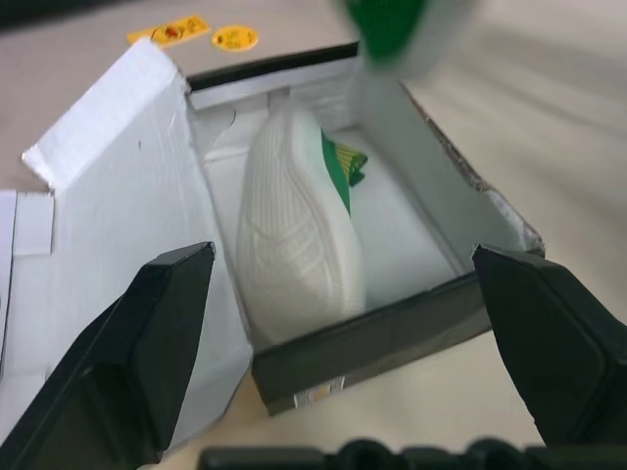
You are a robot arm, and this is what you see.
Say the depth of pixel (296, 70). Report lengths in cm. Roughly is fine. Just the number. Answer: 24
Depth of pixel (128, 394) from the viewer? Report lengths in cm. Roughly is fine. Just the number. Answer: 6
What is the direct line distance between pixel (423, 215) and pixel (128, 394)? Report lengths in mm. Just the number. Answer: 208
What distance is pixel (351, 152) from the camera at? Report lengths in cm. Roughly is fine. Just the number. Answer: 26
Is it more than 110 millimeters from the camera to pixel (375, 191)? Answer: Yes.
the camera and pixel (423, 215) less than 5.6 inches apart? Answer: No.
